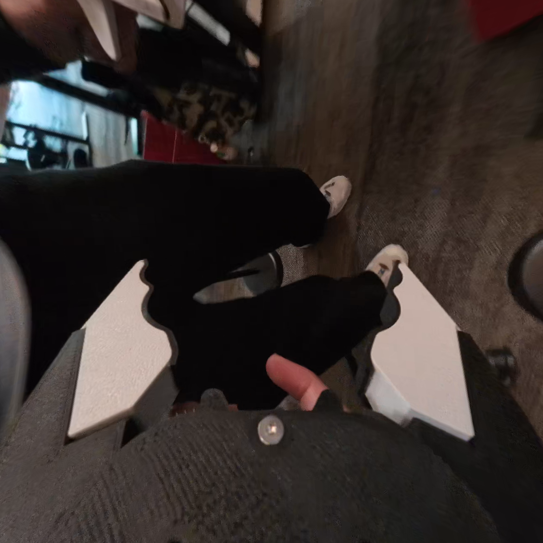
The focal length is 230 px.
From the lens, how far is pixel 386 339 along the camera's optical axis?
7.5cm

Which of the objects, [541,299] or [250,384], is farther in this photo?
[541,299]

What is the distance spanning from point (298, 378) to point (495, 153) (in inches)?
29.54

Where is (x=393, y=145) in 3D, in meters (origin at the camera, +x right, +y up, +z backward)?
(0.359, 0.372, -0.671)

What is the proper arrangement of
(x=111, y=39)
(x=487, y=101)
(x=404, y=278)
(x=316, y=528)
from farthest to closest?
(x=487, y=101) > (x=111, y=39) > (x=404, y=278) > (x=316, y=528)

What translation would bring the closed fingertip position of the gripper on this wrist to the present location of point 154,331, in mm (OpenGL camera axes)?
(-40, -35, 75)

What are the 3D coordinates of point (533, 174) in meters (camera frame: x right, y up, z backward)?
(0.585, 0.218, -0.509)

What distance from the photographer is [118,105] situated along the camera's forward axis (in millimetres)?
1506

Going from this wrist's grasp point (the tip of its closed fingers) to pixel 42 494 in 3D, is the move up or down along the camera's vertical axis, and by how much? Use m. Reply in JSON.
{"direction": "down", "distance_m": 0.057}

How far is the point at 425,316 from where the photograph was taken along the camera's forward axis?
84 millimetres

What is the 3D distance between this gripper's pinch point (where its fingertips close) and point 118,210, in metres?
0.213

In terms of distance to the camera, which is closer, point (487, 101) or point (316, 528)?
point (316, 528)

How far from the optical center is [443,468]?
45 millimetres

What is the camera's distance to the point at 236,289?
4.016 feet

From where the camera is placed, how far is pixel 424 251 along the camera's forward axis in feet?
2.144

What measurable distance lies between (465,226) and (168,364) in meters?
0.761

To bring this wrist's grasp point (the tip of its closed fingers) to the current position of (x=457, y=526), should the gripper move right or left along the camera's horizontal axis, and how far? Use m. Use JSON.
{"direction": "right", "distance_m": 0.031}

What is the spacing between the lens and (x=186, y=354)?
27.3 cm

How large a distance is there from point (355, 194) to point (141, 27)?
0.721 metres

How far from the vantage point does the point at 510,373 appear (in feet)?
1.756

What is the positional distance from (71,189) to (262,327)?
278 mm

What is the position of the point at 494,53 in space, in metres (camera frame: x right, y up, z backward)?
(0.513, 0.501, -0.524)

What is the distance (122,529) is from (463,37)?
3.071 feet

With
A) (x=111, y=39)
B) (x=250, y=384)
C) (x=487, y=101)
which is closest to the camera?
(x=111, y=39)

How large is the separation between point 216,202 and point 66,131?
3963mm

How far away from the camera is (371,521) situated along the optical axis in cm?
3.8
